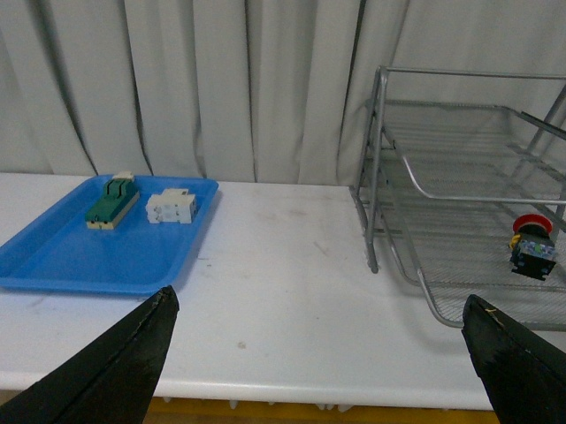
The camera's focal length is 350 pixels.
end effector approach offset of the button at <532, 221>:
27.2 cm
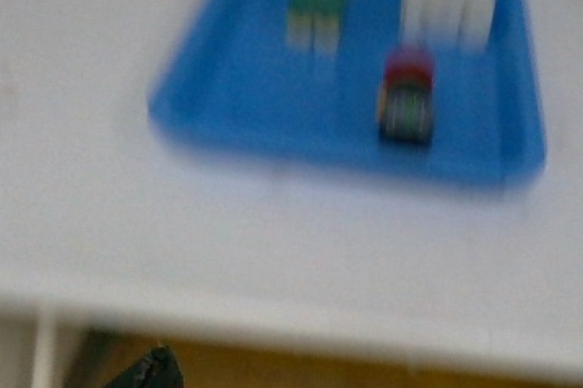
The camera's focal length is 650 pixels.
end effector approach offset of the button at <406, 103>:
34.1 cm
